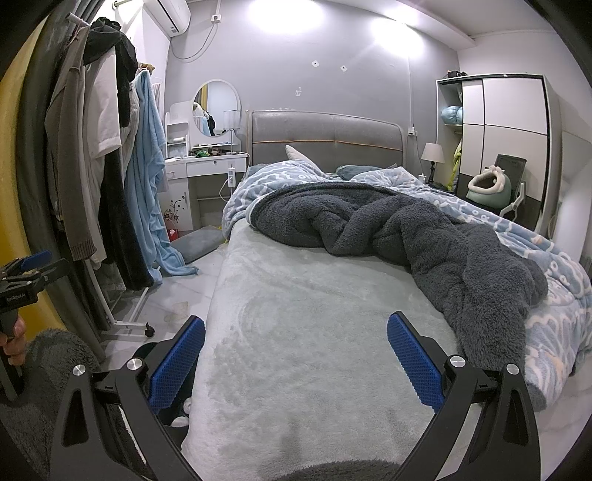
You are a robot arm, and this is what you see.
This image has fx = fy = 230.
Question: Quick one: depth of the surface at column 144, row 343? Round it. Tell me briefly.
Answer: Depth: 0.8 meters.

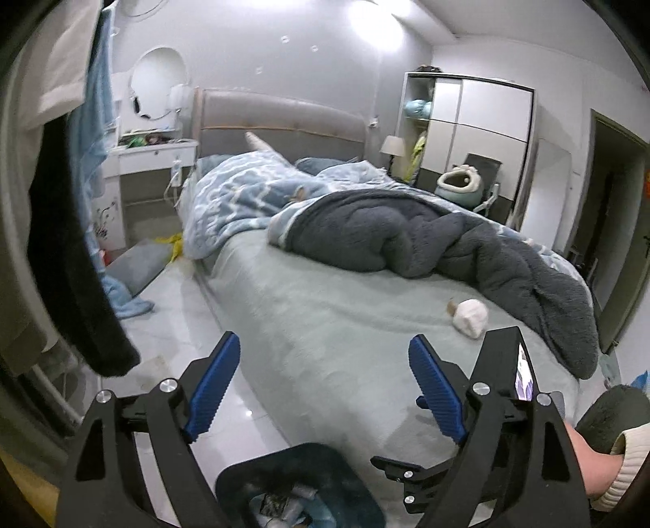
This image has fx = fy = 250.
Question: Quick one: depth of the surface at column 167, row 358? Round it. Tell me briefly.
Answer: Depth: 0.7 meters.

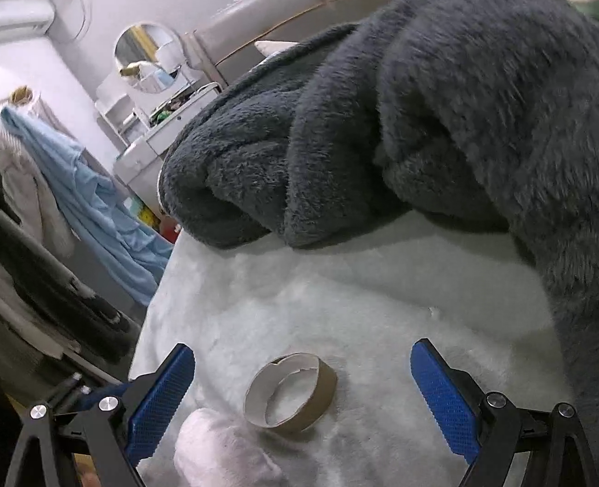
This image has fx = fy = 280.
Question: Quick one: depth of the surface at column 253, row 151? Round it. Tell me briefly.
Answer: Depth: 0.3 meters.

